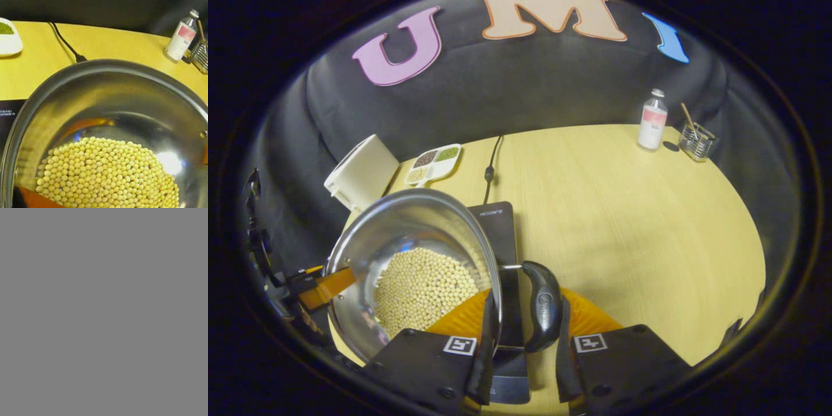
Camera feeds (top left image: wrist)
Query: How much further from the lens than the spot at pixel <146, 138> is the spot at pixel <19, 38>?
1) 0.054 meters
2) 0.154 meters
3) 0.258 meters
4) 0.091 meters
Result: 2)
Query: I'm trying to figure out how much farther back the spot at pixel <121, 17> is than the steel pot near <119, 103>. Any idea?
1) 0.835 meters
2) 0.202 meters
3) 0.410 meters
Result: 3)
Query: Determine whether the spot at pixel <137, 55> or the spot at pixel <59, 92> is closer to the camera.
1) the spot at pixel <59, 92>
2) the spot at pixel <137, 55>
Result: 1)
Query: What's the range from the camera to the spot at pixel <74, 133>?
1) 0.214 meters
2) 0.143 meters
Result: 1)
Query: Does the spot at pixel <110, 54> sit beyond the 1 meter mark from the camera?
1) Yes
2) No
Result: 2)
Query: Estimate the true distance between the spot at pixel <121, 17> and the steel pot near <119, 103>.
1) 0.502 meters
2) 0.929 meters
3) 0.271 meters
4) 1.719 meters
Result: 1)
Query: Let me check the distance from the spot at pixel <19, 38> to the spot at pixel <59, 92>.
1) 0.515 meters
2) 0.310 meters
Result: 2)
